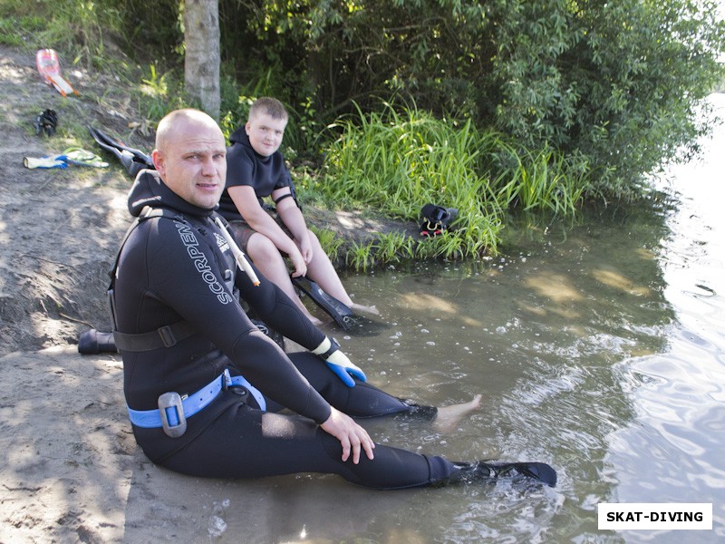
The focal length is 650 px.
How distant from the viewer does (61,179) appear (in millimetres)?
5082

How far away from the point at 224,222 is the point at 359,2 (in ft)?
16.6

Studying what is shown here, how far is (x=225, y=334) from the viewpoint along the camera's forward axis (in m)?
2.24

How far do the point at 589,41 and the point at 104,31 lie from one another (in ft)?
18.0

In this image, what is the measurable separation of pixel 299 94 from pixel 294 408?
21.7 feet

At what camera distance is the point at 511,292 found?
17.4 ft

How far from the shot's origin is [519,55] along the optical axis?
698 centimetres

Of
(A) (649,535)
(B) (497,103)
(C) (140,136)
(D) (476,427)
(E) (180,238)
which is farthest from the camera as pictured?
(B) (497,103)

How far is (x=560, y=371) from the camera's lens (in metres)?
4.02

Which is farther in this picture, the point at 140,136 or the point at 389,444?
the point at 140,136

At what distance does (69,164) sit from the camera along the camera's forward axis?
17.4 ft

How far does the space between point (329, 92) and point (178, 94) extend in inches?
93.0

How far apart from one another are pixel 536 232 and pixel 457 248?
1.38m

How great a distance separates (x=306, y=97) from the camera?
27.2 feet

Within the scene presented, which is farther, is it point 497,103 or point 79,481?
point 497,103

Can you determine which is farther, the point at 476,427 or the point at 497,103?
the point at 497,103

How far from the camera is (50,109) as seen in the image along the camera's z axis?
5.91 metres

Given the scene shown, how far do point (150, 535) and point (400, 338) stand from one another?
2362 millimetres

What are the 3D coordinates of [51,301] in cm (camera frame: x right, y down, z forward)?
(-182, 17, 380)

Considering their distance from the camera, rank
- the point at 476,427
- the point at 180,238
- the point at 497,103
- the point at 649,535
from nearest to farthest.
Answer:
1. the point at 180,238
2. the point at 649,535
3. the point at 476,427
4. the point at 497,103

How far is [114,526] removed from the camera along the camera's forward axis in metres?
2.27

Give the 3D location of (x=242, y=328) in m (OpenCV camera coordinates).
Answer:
(-0.42, 0.20, 2.27)

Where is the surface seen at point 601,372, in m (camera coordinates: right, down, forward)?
(1.48, 0.62, 4.01)
